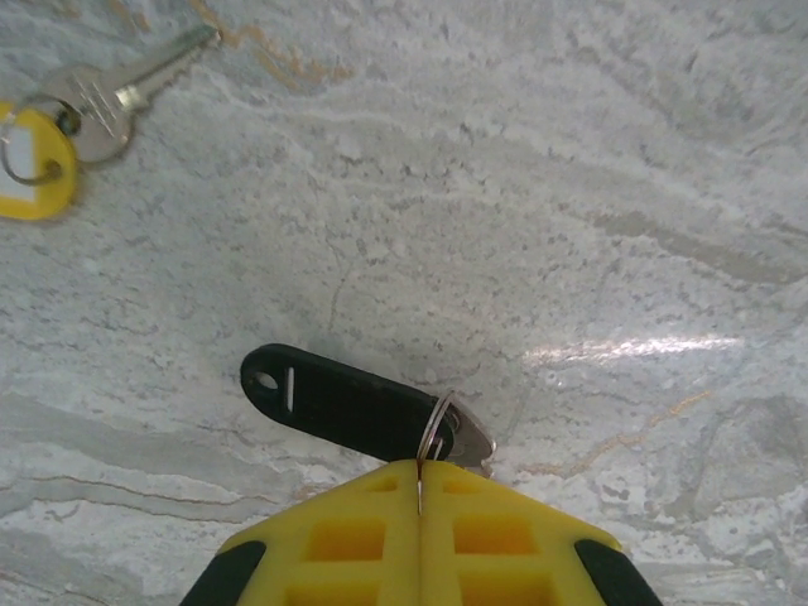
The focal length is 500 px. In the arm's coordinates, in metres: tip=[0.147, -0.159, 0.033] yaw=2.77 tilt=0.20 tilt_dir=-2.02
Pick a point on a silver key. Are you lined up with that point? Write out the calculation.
Silver key: pixel (472, 442)
Spot straight below the gripper: (415, 447)
Offset right in the image ≈ 0.013 m
Offset up in the image ≈ -0.003 m
Image right, in the arm's axes = (cos(yaw), sin(yaw)) = (cos(2.77), sin(2.77)) = (-0.932, 0.363)
Image up, in the arm's axes = (-sin(yaw), cos(yaw)) = (-0.363, -0.932)
Move = offset right · image right + offset up · image up = 0.013 · (-0.932, 0.363) + (-0.003) · (-0.363, -0.932) = (-0.011, 0.008) m
New position = tip + move = (0.147, -0.159) + (-0.011, 0.008) = (0.136, -0.151) m
Length of the move = √((-0.011)² + 0.008²) = 0.014 m
Lined up (within 0.02 m)? 0.014 < 0.02, so yes
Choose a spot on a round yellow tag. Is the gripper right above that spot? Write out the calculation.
Round yellow tag: pixel (32, 171)
Spot straight below the gripper: (415, 447)
Offset right in the image ≈ -0.075 m
Offset up in the image ≈ 0.059 m
Image right, in the arm's axes = (cos(yaw), sin(yaw)) = (cos(2.77), sin(2.77)) = (-0.932, 0.363)
Image up, in the arm's axes = (-sin(yaw), cos(yaw)) = (-0.363, -0.932)
Move = offset right · image right + offset up · image up = -0.075 · (-0.932, 0.363) + 0.059 · (-0.363, -0.932) = (0.048, -0.082) m
New position = tip + move = (0.147, -0.159) + (0.048, -0.082) = (0.195, -0.241) m
Length of the move = √(0.048² + (-0.082)²) = 0.095 m
Lined up (within 0.02 m)? 0.095 ≥ 0.02, so no
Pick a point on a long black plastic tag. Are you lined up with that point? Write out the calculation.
Long black plastic tag: pixel (335, 404)
Spot straight below the gripper: (415, 447)
Offset right in the image ≈ -0.018 m
Offset up in the image ≈ 0.009 m
Image right, in the arm's axes = (cos(yaw), sin(yaw)) = (cos(2.77), sin(2.77)) = (-0.932, 0.363)
Image up, in the arm's axes = (-sin(yaw), cos(yaw)) = (-0.363, -0.932)
Move = offset right · image right + offset up · image up = -0.018 · (-0.932, 0.363) + 0.009 · (-0.363, -0.932) = (0.014, -0.015) m
New position = tip + move = (0.147, -0.159) + (0.014, -0.015) = (0.161, -0.174) m
Length of the move = √(0.014² + (-0.015)²) = 0.021 m
Lined up (within 0.02 m)? 0.021 ≥ 0.02, so no
